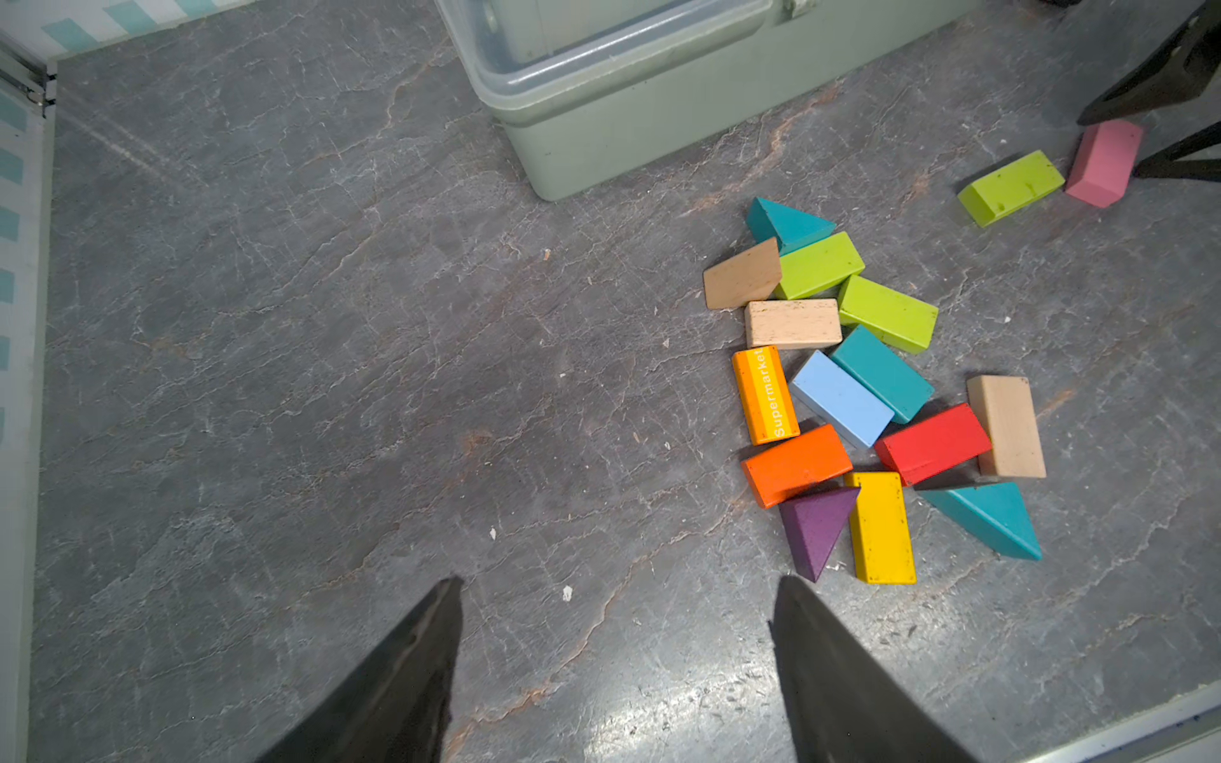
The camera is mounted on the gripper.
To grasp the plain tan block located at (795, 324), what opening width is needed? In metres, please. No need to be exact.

Probably around 0.03 m.

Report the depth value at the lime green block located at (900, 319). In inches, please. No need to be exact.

Estimated at 11 in.

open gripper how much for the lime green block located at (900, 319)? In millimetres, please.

Maybe 32 mm.

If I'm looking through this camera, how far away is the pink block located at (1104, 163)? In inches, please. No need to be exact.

Estimated at 12 in.

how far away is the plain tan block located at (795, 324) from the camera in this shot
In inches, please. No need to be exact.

Maybe 11 in.

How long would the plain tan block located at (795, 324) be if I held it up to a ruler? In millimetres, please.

I'd guess 63 mm.

